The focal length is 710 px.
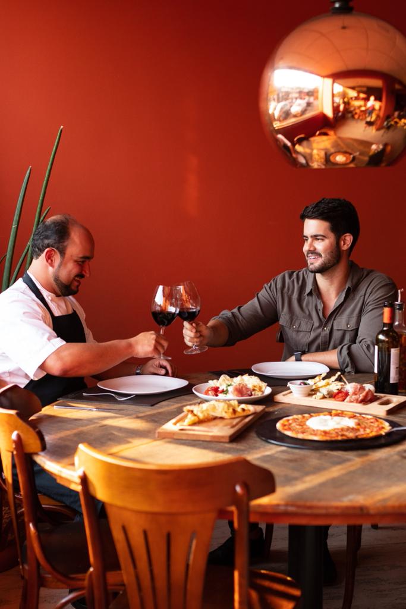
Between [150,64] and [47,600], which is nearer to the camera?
[47,600]

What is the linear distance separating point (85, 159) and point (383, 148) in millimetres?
2561

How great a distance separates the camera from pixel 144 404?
7.18ft

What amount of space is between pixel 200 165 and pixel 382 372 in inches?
79.5

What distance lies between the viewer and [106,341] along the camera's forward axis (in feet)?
12.8

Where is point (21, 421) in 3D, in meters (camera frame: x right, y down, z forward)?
(-0.44, 0.29, 1.72)

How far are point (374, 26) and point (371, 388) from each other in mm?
1105

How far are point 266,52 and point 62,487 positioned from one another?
2.72 metres

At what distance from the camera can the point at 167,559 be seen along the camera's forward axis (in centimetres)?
145

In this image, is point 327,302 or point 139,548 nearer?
point 139,548

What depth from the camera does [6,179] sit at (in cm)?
372

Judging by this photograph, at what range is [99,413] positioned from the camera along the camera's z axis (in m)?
2.11

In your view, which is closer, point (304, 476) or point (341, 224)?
point (304, 476)

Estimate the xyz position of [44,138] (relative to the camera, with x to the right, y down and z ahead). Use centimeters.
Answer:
(-84, -88, 373)

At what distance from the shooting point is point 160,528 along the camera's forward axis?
140 cm

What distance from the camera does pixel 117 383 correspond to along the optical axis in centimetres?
245

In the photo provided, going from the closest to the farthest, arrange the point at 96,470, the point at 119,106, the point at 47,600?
the point at 96,470
the point at 47,600
the point at 119,106

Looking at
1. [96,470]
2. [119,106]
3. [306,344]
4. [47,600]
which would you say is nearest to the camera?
[96,470]

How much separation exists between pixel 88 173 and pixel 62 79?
1.65ft

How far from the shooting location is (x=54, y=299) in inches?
108

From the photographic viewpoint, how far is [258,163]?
3.96 metres

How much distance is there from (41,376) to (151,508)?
125 cm

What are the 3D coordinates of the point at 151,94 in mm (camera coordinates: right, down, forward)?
(-280, -1138, 3818)
